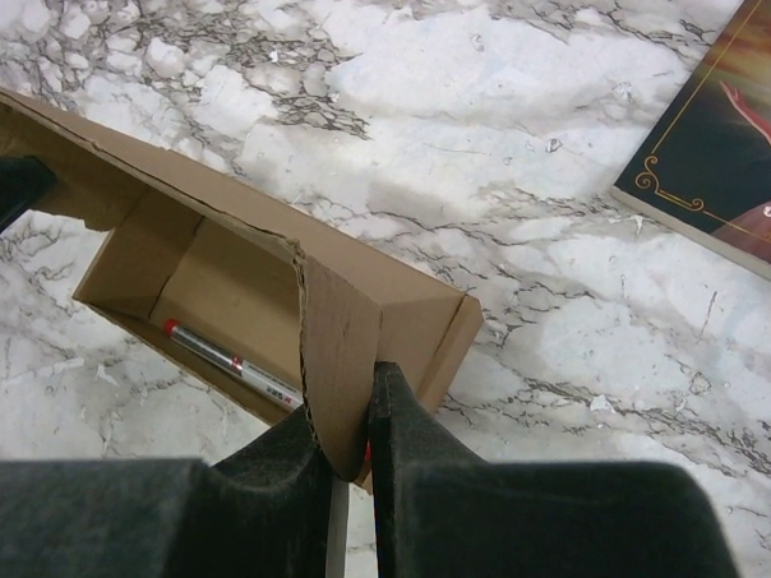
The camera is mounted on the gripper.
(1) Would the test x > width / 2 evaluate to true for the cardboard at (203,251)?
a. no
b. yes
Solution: a.
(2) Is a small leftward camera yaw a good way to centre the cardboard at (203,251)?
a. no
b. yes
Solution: b.
